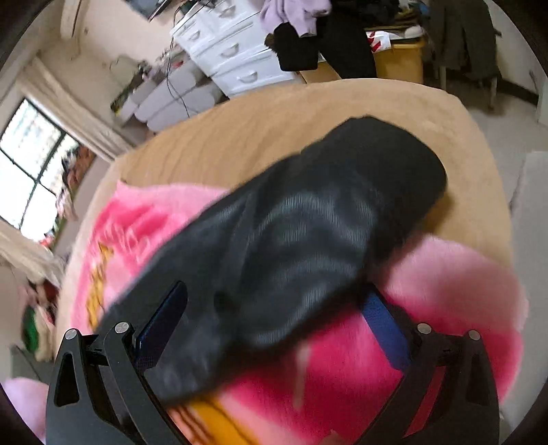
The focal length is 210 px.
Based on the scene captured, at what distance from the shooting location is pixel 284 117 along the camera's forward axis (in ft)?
0.66

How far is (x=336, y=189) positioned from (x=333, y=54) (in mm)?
736

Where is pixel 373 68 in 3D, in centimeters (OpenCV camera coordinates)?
(33.7, -52.3, 49.6)

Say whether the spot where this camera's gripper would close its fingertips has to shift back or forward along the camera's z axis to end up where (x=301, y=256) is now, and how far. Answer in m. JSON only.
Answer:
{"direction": "back", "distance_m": 0.040}

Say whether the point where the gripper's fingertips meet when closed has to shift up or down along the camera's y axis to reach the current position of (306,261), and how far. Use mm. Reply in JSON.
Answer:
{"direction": "up", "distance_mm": 21}

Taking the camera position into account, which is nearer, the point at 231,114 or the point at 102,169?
the point at 231,114

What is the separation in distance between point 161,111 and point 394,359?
1.92 meters

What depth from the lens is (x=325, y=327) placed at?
3.77 inches

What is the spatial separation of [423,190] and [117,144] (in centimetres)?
284.5

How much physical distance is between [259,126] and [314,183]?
161 mm

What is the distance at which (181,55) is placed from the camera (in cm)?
92.2

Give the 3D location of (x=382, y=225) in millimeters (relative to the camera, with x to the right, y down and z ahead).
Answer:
(42, 0, 73)

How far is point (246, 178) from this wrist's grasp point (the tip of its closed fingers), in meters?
0.10

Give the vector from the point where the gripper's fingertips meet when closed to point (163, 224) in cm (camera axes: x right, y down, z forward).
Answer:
(-12.6, -3.7, 8.9)

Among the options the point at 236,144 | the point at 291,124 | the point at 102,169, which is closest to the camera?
the point at 291,124

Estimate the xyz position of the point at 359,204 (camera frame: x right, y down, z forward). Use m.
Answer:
(0.034, -0.008, 0.077)

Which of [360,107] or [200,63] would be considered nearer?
[360,107]

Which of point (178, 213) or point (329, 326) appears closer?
point (329, 326)

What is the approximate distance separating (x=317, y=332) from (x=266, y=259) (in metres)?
0.05

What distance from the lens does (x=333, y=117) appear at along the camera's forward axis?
0.17 m

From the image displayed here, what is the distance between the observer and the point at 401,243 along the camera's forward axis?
8.0cm

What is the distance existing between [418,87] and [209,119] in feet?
1.00

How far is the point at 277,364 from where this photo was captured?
96 mm

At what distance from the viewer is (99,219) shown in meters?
0.42

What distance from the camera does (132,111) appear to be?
1537 millimetres

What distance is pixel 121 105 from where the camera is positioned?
5.773 feet

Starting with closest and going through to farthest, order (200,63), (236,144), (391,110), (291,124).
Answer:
1. (391,110)
2. (291,124)
3. (236,144)
4. (200,63)
